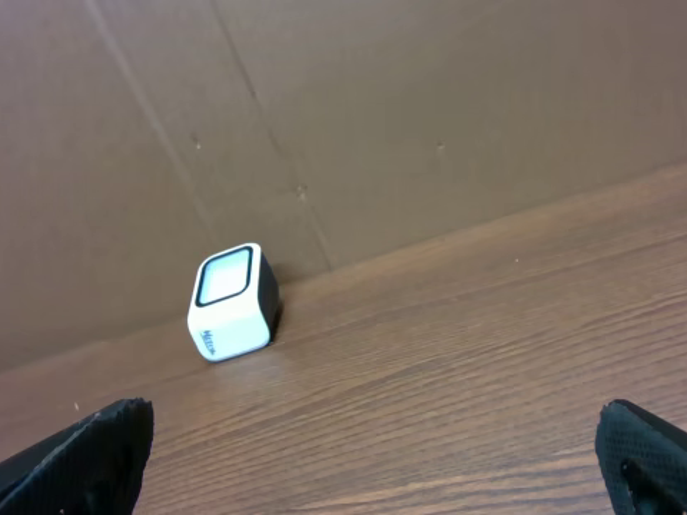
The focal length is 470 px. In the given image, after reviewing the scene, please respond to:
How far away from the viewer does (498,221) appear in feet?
1.98

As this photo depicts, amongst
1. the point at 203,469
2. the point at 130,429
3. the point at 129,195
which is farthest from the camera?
the point at 129,195

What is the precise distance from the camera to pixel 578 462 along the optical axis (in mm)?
271

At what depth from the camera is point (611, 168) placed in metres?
0.57

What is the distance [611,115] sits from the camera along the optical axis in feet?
1.78

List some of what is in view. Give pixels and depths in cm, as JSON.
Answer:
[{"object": "brown cardboard wall", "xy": [418, 116], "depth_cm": 57.3}, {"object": "scanner", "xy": [229, 302], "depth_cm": 53.5}]

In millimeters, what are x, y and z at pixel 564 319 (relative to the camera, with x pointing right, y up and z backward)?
(190, -53, -387)

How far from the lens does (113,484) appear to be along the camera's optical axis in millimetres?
86

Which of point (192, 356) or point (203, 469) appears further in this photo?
point (192, 356)

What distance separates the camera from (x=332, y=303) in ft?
1.89

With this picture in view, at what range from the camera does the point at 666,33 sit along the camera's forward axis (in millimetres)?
497

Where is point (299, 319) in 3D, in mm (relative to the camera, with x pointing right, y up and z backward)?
(-52, -76, -576)

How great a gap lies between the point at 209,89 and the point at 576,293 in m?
0.49

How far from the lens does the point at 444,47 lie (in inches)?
21.09

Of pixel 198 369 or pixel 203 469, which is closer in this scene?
pixel 203 469

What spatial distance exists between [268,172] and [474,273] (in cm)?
30.4

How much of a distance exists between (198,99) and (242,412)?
388mm

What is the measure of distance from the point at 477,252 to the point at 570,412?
0.27 meters
